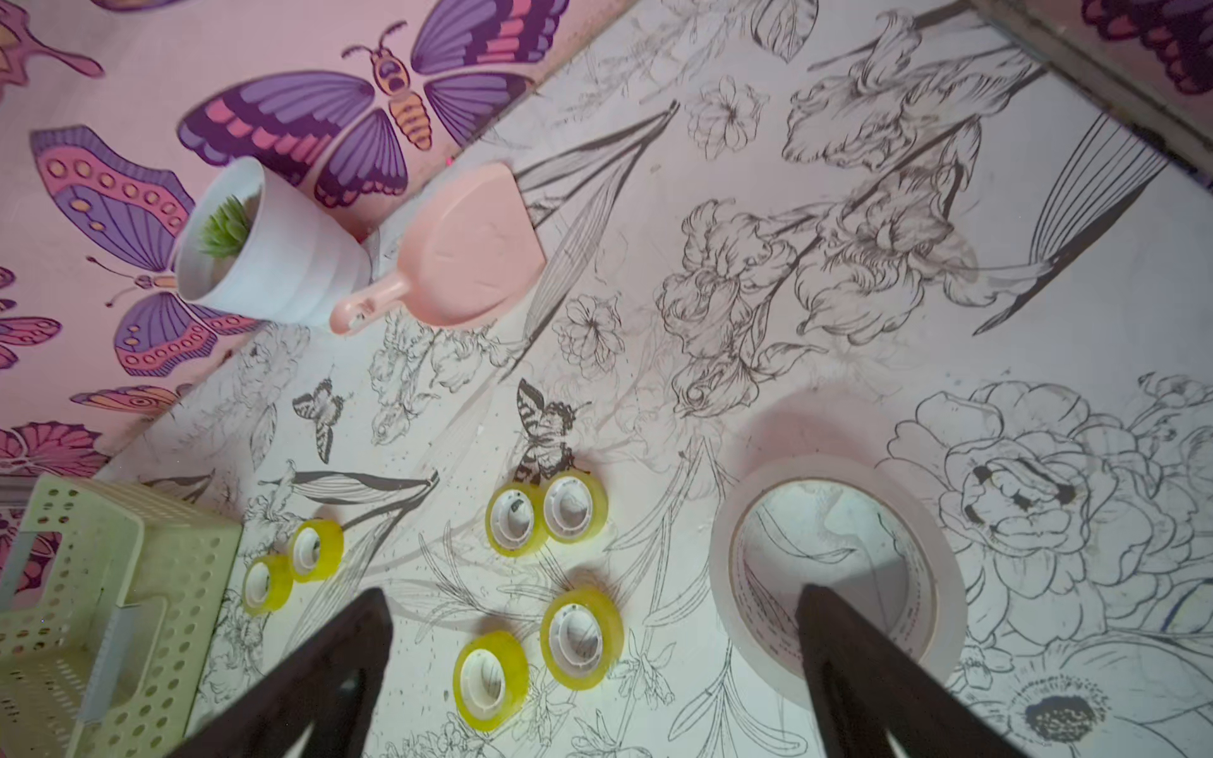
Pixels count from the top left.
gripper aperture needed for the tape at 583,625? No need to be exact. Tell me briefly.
The true width of the tape at 583,625 is 5 centimeters.
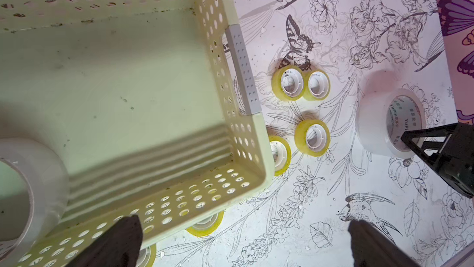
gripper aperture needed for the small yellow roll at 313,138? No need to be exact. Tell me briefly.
The true width of the small yellow roll at 313,138 is 5 centimeters.
